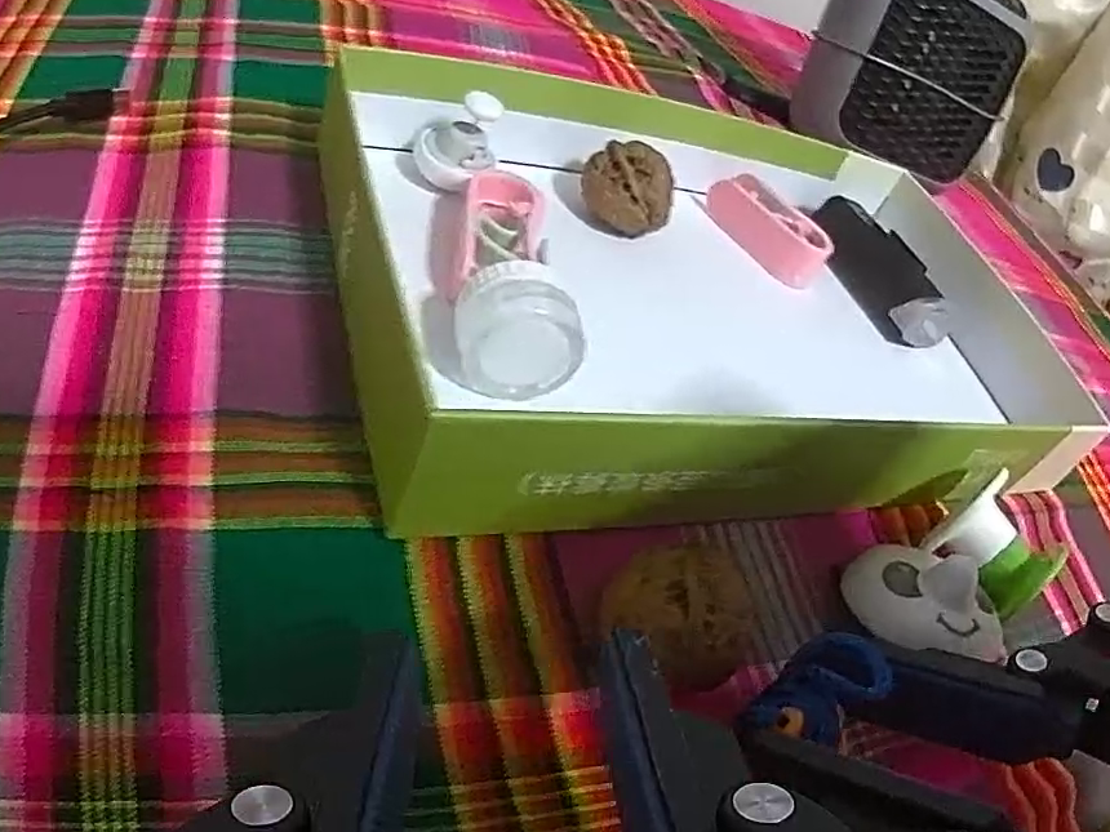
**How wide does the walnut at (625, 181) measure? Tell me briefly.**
It measures about 2.8 centimetres.

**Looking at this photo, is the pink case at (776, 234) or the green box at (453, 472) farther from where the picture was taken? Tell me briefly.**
The pink case is deeper.

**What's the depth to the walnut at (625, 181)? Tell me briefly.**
22.8 centimetres, roughly.

